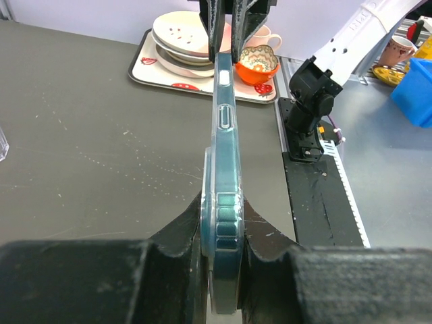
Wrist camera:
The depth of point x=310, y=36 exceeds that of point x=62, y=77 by 19.6cm.
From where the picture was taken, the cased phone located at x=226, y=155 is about 9.3cm away.
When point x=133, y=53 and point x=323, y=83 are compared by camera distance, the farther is point x=133, y=53.
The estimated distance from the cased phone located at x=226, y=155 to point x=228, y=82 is 6.0cm.
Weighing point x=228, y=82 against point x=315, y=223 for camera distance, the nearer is point x=228, y=82.
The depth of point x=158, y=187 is 43.7cm.
